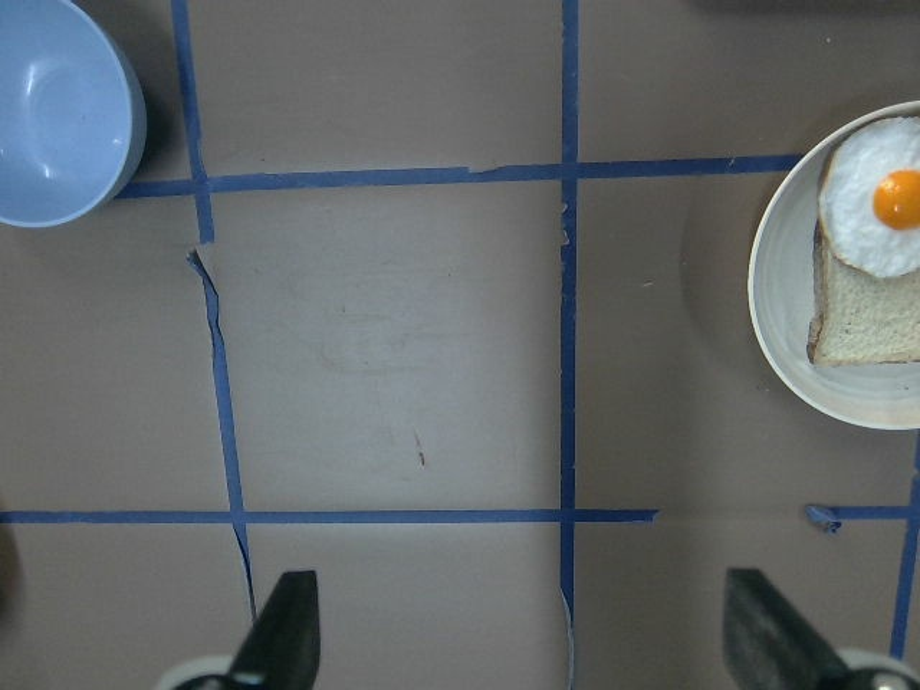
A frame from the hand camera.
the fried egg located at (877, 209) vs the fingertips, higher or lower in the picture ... higher
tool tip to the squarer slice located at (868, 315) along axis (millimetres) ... 264
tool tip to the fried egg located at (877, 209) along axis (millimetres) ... 244
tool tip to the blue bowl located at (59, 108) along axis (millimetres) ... 294
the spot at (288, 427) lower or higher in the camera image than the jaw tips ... higher
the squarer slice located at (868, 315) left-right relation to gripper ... right
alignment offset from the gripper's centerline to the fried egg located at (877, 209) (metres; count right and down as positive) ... 0.232, -0.114
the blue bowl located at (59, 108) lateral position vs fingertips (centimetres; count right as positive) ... -27.7
